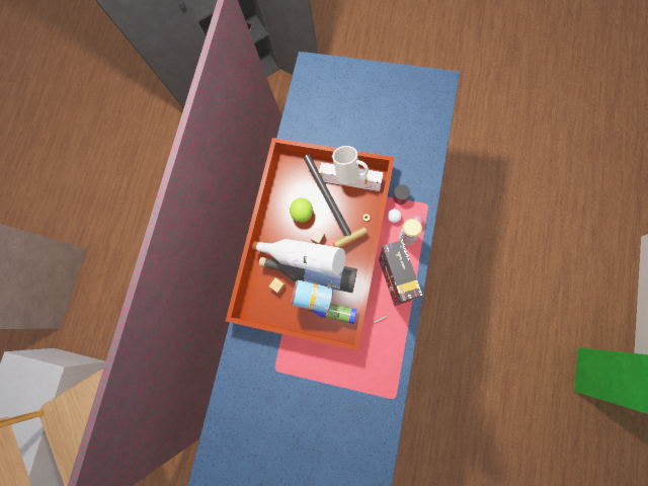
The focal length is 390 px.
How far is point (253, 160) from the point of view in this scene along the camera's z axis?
1.662m

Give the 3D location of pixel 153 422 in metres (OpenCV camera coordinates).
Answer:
(-0.541, 0.569, 1.223)

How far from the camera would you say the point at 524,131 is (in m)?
2.204

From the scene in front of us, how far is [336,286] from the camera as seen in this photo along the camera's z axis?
1148 millimetres

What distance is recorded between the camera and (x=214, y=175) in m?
1.316

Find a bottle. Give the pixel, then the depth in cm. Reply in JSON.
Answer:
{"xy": [315, 277], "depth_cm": 115.1}

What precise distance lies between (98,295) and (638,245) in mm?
2972

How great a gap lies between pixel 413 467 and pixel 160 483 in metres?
1.296

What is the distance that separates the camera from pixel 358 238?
3.967 feet

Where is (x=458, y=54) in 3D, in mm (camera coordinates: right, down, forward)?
(815, -1147, 2345)

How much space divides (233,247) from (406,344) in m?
0.831

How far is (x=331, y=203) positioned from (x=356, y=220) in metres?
0.106

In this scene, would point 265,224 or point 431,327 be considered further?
point 431,327

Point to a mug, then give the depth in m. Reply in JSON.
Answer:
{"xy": [349, 169], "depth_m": 1.148}

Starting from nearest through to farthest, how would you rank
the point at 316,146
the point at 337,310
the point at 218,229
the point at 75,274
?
the point at 337,310, the point at 316,146, the point at 218,229, the point at 75,274

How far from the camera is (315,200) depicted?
4.189 ft

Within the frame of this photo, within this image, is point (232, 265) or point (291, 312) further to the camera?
point (232, 265)

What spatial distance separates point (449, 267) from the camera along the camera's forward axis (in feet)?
6.838

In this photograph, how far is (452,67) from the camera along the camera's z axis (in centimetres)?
233.0
